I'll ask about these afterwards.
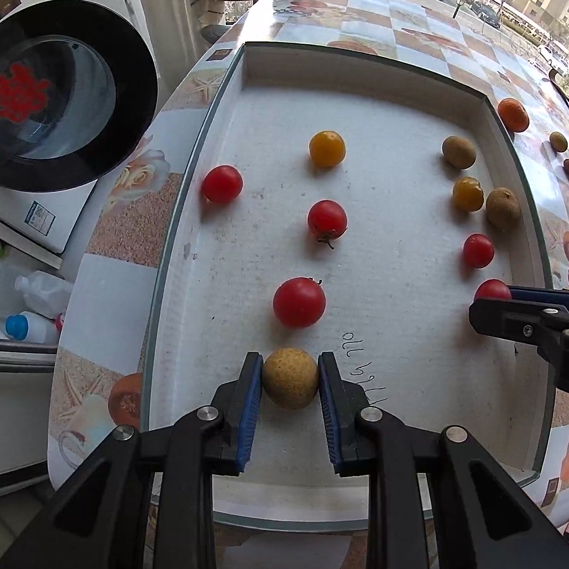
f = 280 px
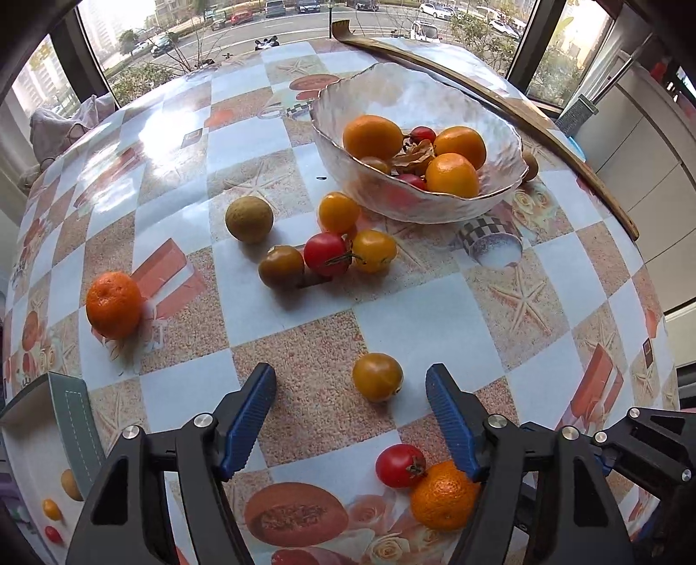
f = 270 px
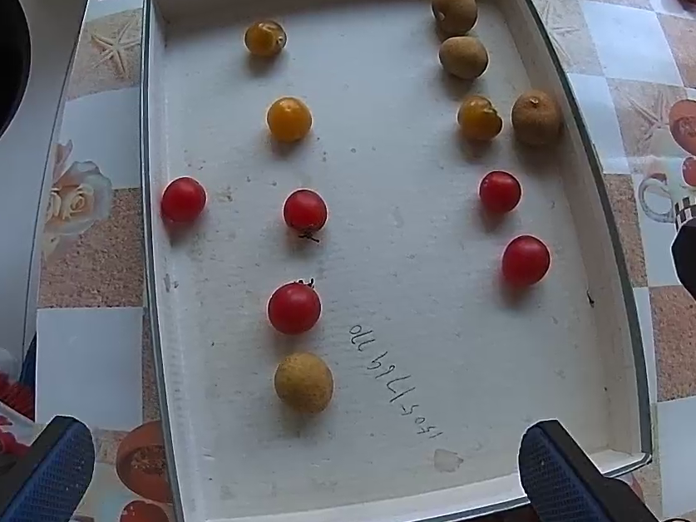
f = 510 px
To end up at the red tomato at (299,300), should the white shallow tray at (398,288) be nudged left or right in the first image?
left

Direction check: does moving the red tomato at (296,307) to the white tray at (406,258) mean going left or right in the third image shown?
right

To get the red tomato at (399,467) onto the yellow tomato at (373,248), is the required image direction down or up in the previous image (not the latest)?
up

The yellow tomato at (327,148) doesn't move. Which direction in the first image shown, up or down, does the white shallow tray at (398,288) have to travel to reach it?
up

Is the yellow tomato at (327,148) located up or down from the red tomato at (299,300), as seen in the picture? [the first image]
up

